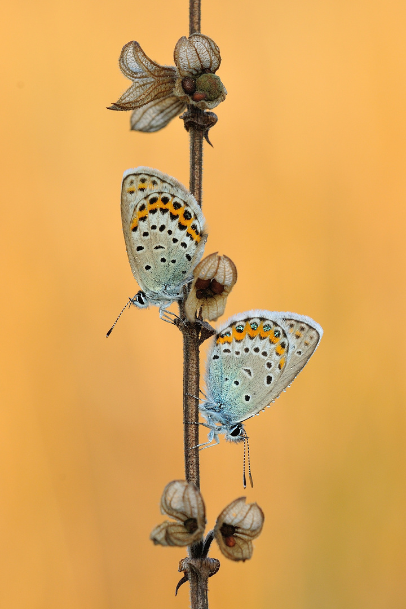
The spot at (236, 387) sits 9 centimeters from the camera.
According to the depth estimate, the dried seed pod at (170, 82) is 9 centimeters from the camera.
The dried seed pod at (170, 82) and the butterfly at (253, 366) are 3 centimeters apart.
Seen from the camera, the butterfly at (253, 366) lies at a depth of 9 centimeters.
